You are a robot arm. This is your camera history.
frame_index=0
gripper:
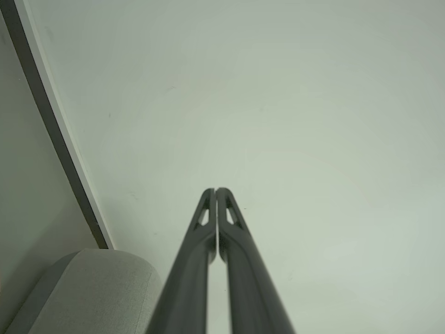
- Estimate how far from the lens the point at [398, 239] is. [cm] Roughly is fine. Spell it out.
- ninety centimetres
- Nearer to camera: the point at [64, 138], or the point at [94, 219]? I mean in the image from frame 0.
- the point at [64, 138]
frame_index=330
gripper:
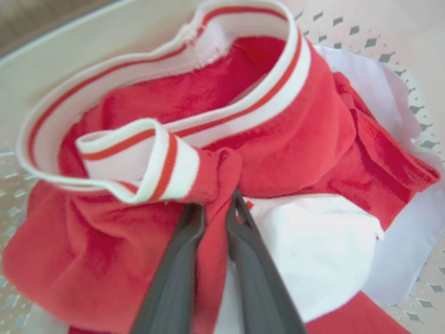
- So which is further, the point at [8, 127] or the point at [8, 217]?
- the point at [8, 217]
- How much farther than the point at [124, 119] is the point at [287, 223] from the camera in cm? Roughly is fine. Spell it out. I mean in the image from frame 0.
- twenty-two centimetres
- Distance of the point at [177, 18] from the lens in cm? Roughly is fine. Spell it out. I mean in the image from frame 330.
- eleven centimetres
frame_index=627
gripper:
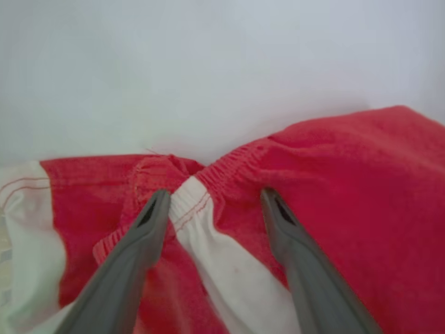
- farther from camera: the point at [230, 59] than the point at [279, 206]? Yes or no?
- yes
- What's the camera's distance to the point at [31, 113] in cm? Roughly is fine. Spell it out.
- eleven centimetres
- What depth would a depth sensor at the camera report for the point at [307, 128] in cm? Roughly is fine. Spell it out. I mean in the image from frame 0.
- sixty-five centimetres
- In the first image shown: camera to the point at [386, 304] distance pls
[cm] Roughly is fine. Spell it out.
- one hundred nineteen centimetres
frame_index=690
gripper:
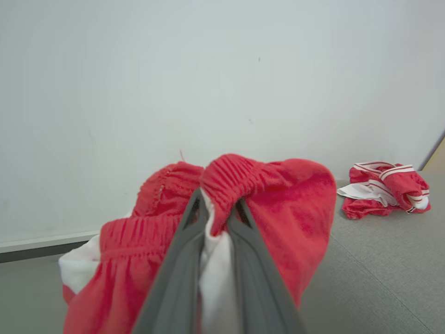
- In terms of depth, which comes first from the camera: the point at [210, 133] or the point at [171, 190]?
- the point at [171, 190]
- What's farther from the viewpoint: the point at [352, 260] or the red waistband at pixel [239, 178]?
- the point at [352, 260]
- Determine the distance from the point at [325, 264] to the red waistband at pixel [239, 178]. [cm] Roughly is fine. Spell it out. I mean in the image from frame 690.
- forty-five centimetres
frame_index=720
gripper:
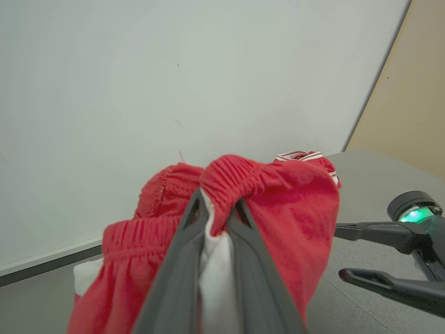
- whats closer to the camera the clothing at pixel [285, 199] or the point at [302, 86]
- the clothing at pixel [285, 199]
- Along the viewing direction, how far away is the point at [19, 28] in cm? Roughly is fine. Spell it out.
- thirty-nine centimetres
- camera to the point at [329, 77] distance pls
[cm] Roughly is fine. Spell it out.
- one hundred sixteen centimetres
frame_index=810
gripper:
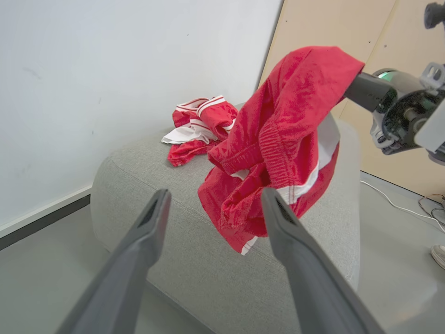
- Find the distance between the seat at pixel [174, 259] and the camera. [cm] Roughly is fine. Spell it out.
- forty centimetres
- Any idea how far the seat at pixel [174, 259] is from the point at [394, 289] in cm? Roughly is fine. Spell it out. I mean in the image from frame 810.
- eighty-one centimetres
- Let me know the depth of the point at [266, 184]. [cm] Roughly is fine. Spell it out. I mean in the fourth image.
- ten centimetres
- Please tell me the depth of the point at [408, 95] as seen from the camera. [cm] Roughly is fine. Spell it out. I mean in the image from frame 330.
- fifteen centimetres
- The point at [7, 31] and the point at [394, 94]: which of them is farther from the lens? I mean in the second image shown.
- the point at [394, 94]
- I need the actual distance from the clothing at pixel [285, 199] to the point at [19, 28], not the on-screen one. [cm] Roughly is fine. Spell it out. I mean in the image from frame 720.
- fifty-seven centimetres
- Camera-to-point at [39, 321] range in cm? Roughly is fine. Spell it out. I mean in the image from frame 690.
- forty-seven centimetres
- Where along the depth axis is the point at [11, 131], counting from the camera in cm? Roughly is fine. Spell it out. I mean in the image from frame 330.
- eleven centimetres
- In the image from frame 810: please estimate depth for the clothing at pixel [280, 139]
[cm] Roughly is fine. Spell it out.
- seventeen centimetres
